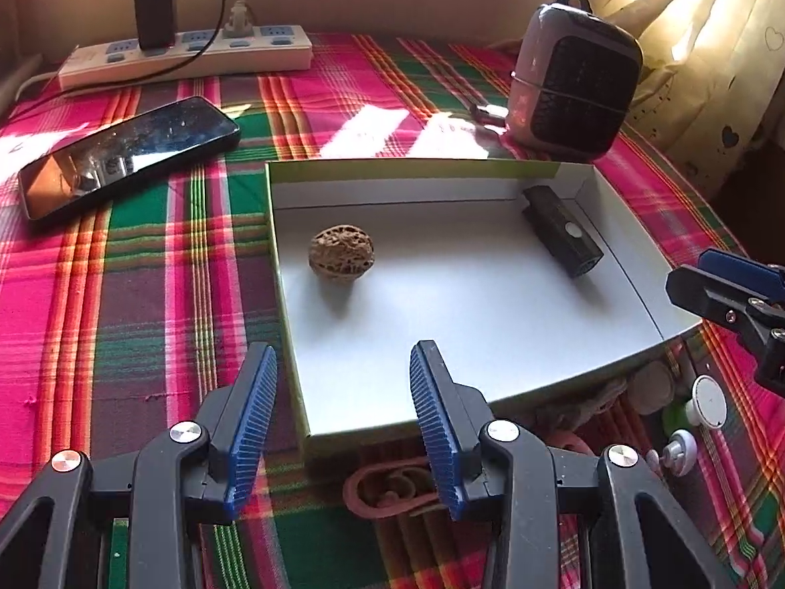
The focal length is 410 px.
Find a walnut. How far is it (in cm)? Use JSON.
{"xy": [339, 253], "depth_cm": 19.2}
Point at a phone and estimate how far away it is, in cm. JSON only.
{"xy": [116, 159], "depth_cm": 24.0}
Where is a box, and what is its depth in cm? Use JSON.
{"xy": [462, 274], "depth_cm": 22.3}
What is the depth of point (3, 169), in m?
0.239
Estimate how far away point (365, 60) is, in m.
0.418
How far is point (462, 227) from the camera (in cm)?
24.7
